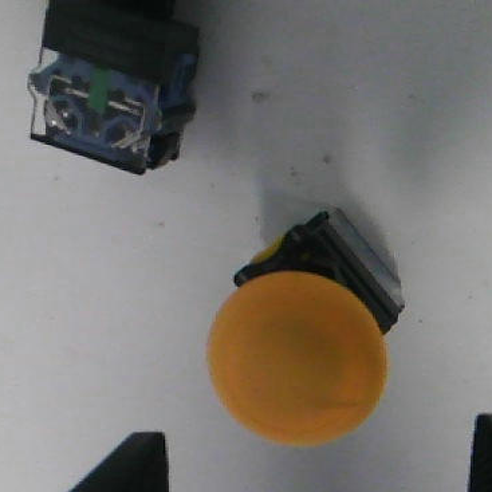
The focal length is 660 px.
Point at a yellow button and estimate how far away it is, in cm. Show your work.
Location: (296, 345)
Opposite edges: (233, 294), (361, 422)
Apparent span = sqrt((361 - 233)^2 + (422 - 294)^2) = 181 px
Physical span ≈ 3.8 cm
Distance from the camera = focal length * physical span / apparent span = 660 * 3.8 / 181 = 13.9 cm
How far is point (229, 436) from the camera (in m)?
0.23
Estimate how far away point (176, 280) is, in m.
0.21
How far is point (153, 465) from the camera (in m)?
0.10
